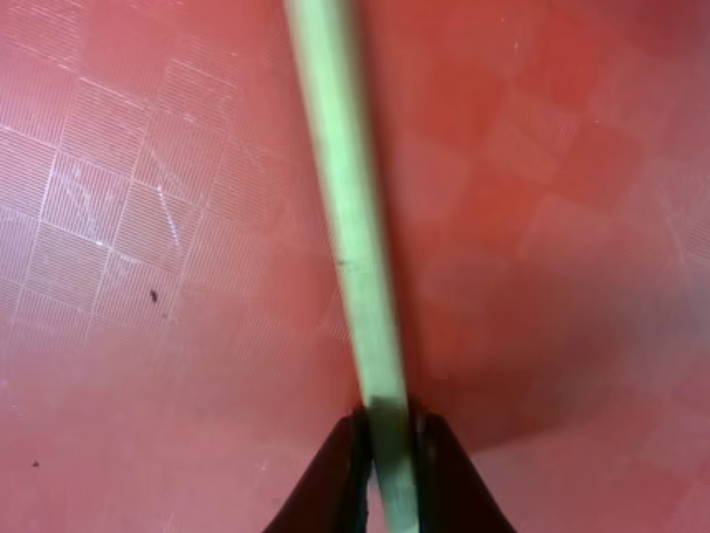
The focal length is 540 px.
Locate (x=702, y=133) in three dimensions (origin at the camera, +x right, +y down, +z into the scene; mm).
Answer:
(55, -21, 79)

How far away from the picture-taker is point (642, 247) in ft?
0.278

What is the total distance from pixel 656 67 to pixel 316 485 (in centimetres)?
7.8

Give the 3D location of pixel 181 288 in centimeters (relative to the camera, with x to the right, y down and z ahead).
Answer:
(-2.9, 0.4, 9.3)

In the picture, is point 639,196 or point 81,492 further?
point 81,492

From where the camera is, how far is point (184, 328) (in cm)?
9.5

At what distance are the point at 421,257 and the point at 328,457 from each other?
1.34 inches

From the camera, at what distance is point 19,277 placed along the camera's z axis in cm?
9.5

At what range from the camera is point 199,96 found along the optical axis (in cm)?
8.4

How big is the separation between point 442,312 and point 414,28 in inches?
1.77

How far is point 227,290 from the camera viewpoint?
0.092m

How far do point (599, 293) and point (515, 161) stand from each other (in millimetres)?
27

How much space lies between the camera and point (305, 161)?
0.280ft

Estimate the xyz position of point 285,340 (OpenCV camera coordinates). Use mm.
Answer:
(-12, 13, 94)

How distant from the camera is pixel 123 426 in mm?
101

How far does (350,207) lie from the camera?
0.274 feet

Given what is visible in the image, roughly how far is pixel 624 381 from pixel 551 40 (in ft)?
0.193

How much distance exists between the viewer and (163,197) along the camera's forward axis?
0.089 m
